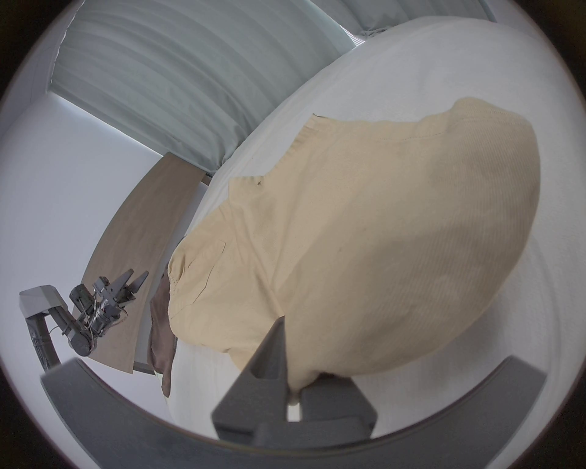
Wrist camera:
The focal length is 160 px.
pixel column 192, row 131 depth (from camera) - 93.7 centimetres
pixel column 163, row 123 distance from viewpoint - 82.6 centimetres
farther target (pixel column 183, row 136, pixel column 278, row 91) - pixel column 183, row 136
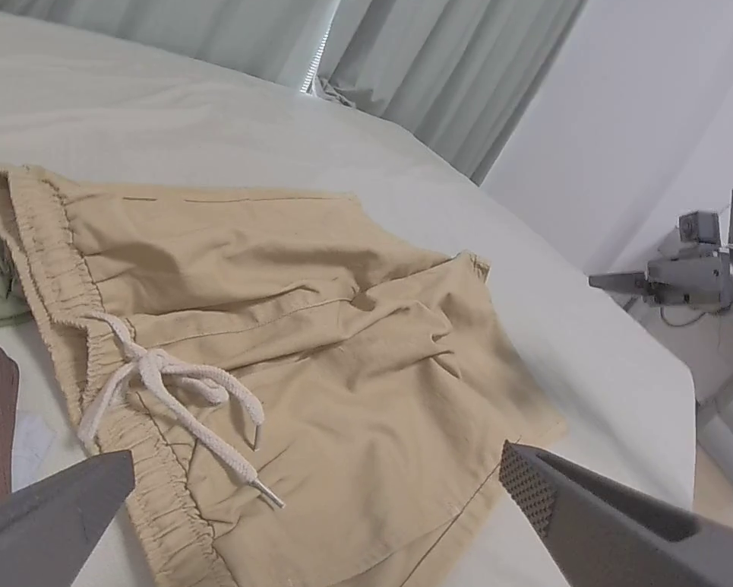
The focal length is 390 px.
pixel column 392, row 343 depth (from camera) - 31.2 centimetres
pixel column 516, row 582 distance from viewpoint - 22.9 centimetres
farther target (pixel column 525, row 192, pixel column 272, row 354) - pixel column 525, row 192
